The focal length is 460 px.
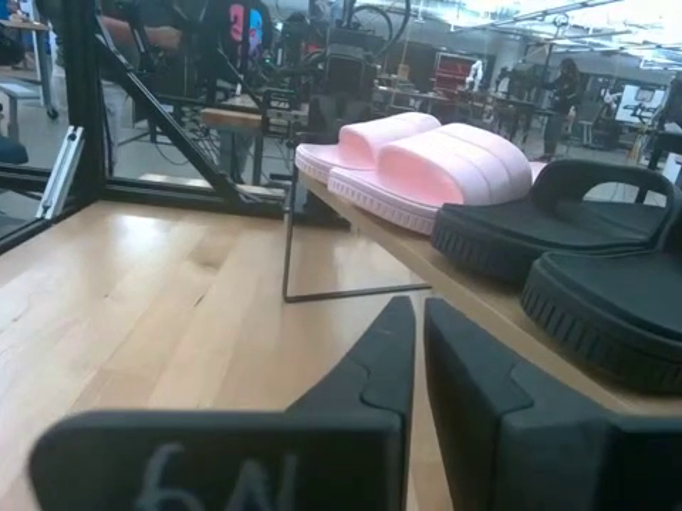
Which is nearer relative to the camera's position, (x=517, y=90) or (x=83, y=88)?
(x=83, y=88)

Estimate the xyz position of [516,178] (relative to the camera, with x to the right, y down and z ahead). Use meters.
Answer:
(0.121, -0.053, 0.309)

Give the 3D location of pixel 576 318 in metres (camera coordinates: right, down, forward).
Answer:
(0.096, 0.026, 0.181)

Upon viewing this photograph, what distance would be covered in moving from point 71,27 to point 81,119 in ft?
0.406

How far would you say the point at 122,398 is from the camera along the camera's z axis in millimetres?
339

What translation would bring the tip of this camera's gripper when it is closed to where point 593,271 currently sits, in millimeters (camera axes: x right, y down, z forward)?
(95, -11, 91)

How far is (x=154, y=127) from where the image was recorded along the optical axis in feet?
2.411

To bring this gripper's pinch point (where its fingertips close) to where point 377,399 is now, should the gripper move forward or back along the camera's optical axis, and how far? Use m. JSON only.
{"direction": "back", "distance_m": 0.046}

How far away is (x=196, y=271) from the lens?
537 millimetres

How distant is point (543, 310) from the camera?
195mm

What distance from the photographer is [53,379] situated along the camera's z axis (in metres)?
0.349

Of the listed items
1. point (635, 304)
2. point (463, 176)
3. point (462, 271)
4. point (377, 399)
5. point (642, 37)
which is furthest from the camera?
point (642, 37)

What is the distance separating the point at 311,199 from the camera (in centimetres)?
74.2

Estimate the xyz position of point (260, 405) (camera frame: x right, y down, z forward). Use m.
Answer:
(-0.059, 0.111, 0.345)

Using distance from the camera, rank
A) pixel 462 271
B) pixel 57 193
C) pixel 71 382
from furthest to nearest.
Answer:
pixel 57 193, pixel 71 382, pixel 462 271

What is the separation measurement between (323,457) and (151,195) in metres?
0.765

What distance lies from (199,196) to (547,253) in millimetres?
626

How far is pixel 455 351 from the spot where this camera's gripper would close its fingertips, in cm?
2.9

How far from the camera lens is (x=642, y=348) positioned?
0.163 m

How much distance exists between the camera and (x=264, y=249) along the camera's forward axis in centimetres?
62.2

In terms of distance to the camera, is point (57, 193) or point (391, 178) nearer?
point (391, 178)

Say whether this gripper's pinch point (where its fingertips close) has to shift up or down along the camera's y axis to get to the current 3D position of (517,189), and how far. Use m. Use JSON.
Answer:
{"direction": "up", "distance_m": 0.064}

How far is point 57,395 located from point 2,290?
7.29 inches

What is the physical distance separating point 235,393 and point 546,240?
251mm

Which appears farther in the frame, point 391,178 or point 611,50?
point 611,50

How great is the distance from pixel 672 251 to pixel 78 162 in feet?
2.457

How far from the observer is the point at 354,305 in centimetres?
50.6
